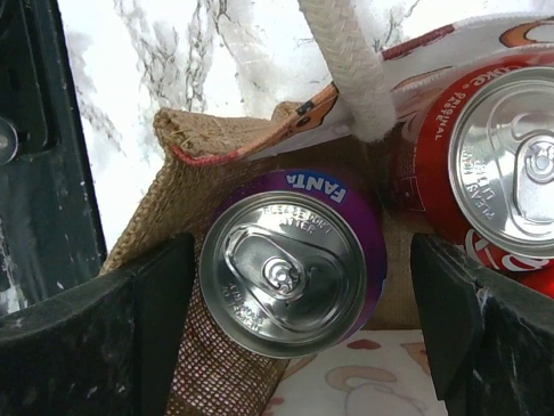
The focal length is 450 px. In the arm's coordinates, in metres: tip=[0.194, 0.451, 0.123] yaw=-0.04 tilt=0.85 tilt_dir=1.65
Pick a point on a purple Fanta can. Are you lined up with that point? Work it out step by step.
Purple Fanta can: at (287, 269)
Spot straight below the gripper: (303, 240)
Offset right in the picture ≈ -0.003 m
Offset up in the picture ≈ -0.007 m
Picture right, in the arm's axes = (cos(yaw), sin(yaw)) = (cos(-0.04), sin(-0.04)) = (0.999, -0.040)
Picture up, in the arm's axes = (-sin(yaw), cos(yaw)) = (0.040, 0.999)
Move = offset right × picture right + offset up × picture up = -0.003 × (0.999, -0.040) + (-0.007) × (0.040, 0.999) = (-0.003, -0.007) m
New position = tip + move = (0.194, 0.451) + (-0.003, -0.007) = (0.191, 0.444) m
Distance to move = √((-0.003)² + (-0.007)²) = 0.008 m
Lined up (within 0.02 m)? 0.008 < 0.02, so yes
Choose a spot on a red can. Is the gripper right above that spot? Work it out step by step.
Red can: at (538, 166)
Spot straight below the gripper: (303, 240)
Offset right in the picture ≈ 0.068 m
Offset up in the picture ≈ 0.024 m
Picture right, in the arm's axes = (cos(yaw), sin(yaw)) = (cos(-0.04), sin(-0.04)) = (0.999, -0.040)
Picture up, in the arm's axes = (-sin(yaw), cos(yaw)) = (0.040, 0.999)
Move = offset right × picture right + offset up × picture up = 0.068 × (0.999, -0.040) + 0.024 × (0.040, 0.999) = (0.069, 0.021) m
New position = tip + move = (0.194, 0.451) + (0.069, 0.021) = (0.263, 0.472) m
Distance to move = √(0.069² + 0.021²) = 0.072 m
Lined up (within 0.02 m)? 0.072 ≥ 0.02, so no
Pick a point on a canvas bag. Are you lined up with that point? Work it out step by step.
Canvas bag: at (202, 377)
Spot straight below the gripper: (303, 240)
Offset right in the picture ≈ -0.035 m
Offset up in the picture ≈ -0.047 m
Picture right, in the arm's axes = (cos(yaw), sin(yaw)) = (cos(-0.04), sin(-0.04)) = (0.999, -0.040)
Picture up, in the arm's axes = (-sin(yaw), cos(yaw)) = (0.040, 0.999)
Move = offset right × picture right + offset up × picture up = -0.035 × (0.999, -0.040) + (-0.047) × (0.040, 0.999) = (-0.037, -0.046) m
New position = tip + move = (0.194, 0.451) + (-0.037, -0.046) = (0.157, 0.405) m
Distance to move = √((-0.037)² + (-0.046)²) = 0.059 m
Lined up (within 0.02 m)? 0.059 ≥ 0.02, so no
